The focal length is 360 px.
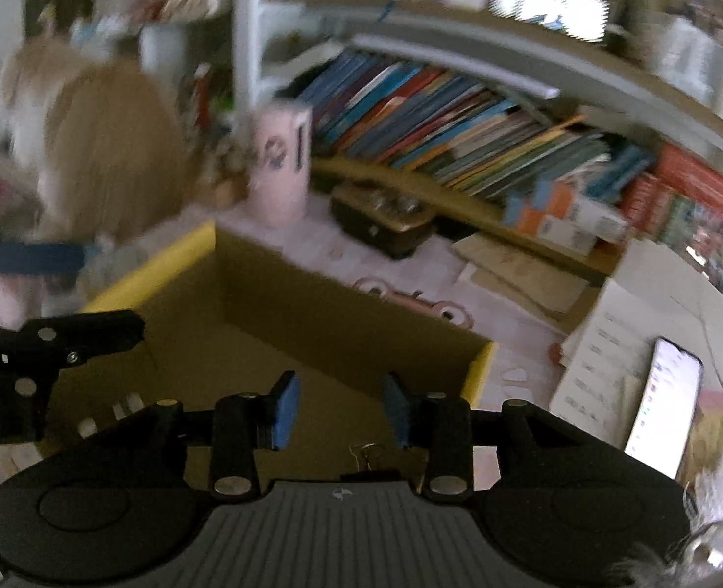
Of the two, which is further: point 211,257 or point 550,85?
point 550,85

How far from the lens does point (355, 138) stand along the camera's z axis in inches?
23.56

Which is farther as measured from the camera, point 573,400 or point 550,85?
point 550,85

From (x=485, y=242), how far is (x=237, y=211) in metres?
0.372

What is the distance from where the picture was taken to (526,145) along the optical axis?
0.477 meters

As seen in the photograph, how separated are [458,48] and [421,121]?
155 mm

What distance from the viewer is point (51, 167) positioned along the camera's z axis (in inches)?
13.75

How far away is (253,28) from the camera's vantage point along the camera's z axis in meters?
0.461

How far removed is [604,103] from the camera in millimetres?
447

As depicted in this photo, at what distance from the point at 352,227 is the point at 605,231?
1.214 ft

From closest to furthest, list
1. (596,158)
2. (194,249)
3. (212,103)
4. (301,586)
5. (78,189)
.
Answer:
1. (301,586)
2. (194,249)
3. (78,189)
4. (596,158)
5. (212,103)

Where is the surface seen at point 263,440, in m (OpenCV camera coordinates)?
(-0.027, 0.041, 0.094)

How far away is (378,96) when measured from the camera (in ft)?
1.762

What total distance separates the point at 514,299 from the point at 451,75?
0.341m

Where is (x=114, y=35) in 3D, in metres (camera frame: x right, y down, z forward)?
(-0.674, -0.728, 0.654)

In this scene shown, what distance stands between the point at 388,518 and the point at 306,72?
69.3 cm

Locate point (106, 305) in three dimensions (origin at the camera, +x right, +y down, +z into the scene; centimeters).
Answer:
(-17.4, 0.8, 20.7)

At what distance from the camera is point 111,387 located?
23.6 centimetres

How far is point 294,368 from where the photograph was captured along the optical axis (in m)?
0.328

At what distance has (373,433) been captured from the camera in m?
0.289

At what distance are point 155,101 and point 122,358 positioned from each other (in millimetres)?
364

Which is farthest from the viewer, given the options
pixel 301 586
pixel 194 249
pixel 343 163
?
pixel 343 163

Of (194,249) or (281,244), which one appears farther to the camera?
(281,244)
